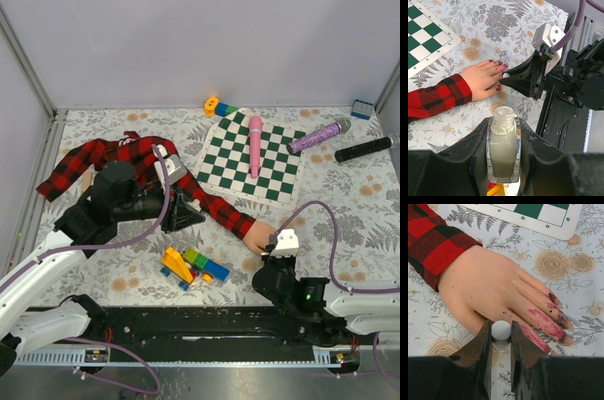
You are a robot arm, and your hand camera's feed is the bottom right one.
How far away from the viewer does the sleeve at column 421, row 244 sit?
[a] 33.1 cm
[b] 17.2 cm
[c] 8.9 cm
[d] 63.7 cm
b
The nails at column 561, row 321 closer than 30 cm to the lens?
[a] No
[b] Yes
b
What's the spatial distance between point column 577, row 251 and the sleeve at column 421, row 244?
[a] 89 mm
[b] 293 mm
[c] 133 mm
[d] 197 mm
d
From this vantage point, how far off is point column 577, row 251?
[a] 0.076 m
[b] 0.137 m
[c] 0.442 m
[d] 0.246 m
d
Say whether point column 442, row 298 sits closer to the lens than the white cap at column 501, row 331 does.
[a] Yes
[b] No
b
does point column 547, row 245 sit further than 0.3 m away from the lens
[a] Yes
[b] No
b
